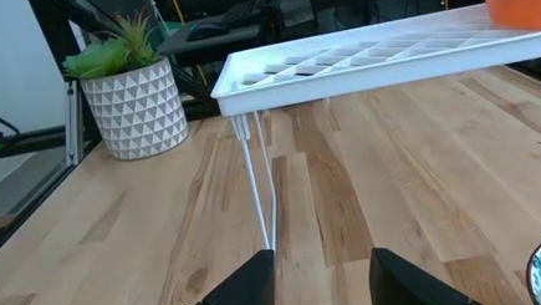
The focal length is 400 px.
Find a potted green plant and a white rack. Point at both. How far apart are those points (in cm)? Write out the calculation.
Potted green plant: at (122, 71), depth ≈ 58.5 cm
White rack: at (351, 52), depth ≈ 32.6 cm
Gap across the image ≈ 30.1 cm
Depth gap = 58.5 − 32.6 = 25.9 cm
Total distance = √(gap across the image² + depth gap²) = √(30.1² + 25.9²) = 39.7 cm
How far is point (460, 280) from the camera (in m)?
0.290
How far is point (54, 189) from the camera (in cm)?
58.2
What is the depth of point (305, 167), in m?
0.492
